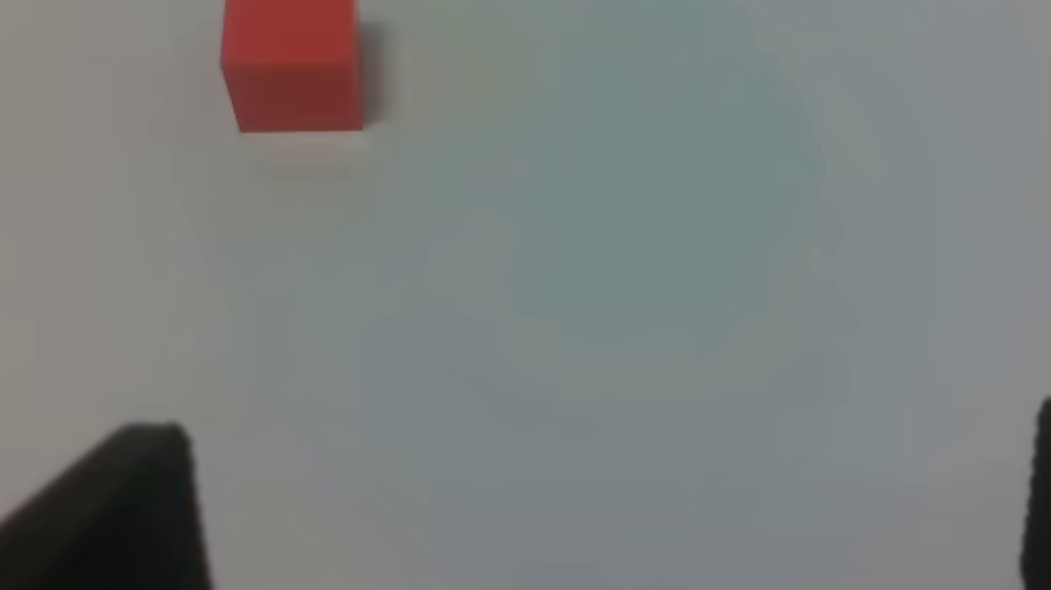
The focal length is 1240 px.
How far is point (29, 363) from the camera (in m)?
0.361
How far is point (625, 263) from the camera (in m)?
0.398
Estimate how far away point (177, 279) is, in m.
0.380
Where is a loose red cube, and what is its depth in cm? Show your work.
Position in the image: (289, 48)
Endpoints: (222, 48), (359, 48)
Span in the image = 359 − 222 = 137 px
Actual span ≈ 4.2 cm
Depth = focal length × actual span / span in the image = 1240 × 4.2 / 137 = 38.0 cm
